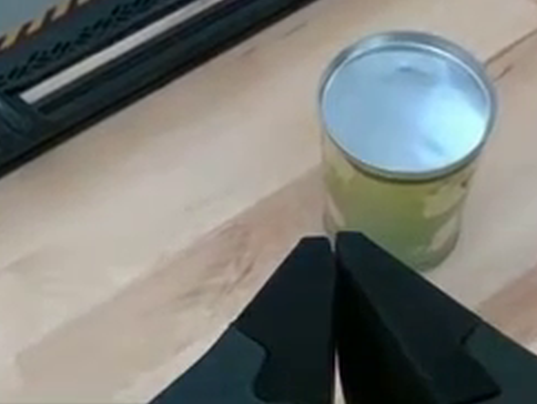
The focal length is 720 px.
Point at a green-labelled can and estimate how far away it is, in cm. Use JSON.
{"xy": [404, 87], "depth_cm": 28.1}
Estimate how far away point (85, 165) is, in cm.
39.0
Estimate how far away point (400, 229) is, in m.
0.300
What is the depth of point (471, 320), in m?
0.076
